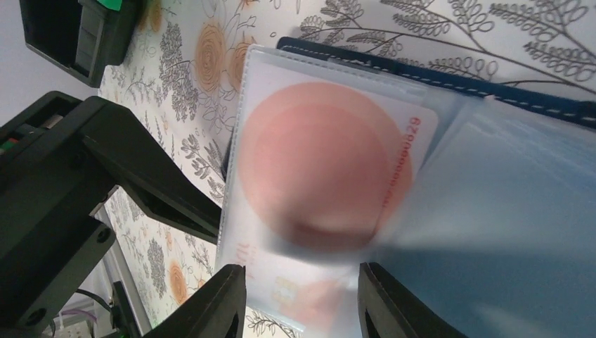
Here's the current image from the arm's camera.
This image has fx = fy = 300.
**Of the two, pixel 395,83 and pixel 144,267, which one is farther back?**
pixel 144,267

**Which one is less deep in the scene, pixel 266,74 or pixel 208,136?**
pixel 266,74

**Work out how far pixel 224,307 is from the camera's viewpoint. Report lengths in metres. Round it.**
0.07

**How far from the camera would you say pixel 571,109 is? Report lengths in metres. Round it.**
0.06

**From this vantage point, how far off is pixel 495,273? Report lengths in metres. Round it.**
0.07

